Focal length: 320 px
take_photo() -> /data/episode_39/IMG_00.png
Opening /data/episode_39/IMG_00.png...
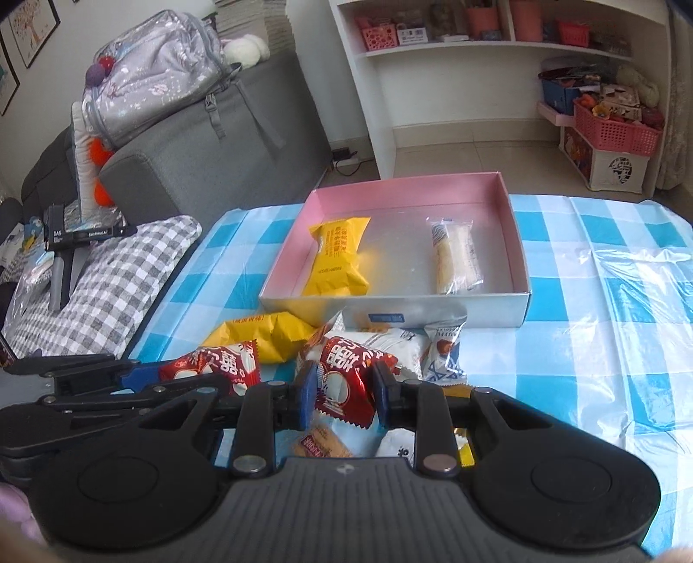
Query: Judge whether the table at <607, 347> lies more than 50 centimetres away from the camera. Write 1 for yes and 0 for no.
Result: 0
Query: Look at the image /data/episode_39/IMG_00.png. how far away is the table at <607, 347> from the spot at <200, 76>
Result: 74.8 centimetres
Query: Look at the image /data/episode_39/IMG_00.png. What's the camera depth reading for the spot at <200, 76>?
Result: 47.7 centimetres
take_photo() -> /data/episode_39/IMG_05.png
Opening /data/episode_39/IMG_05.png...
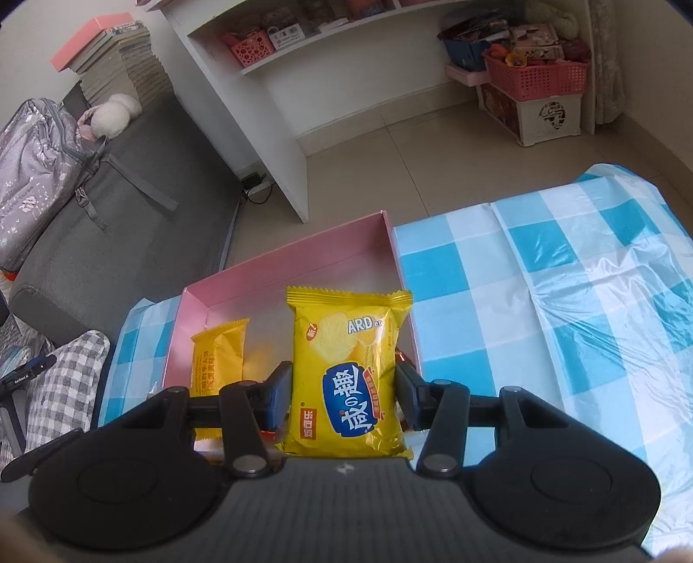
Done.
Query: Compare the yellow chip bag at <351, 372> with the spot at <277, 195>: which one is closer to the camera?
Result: the yellow chip bag at <351, 372>
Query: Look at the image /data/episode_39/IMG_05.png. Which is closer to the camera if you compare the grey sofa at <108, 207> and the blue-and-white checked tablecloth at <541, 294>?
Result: the blue-and-white checked tablecloth
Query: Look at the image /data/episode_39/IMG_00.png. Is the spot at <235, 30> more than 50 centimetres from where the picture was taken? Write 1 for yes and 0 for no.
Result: 1
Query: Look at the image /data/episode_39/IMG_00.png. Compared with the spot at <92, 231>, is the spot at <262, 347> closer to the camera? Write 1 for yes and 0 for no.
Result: 1
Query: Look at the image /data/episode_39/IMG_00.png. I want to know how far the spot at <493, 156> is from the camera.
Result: 103.0 centimetres
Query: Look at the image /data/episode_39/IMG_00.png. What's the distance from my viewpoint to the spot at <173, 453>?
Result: 5.4 centimetres
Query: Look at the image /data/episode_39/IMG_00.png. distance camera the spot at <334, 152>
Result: 121.5 centimetres
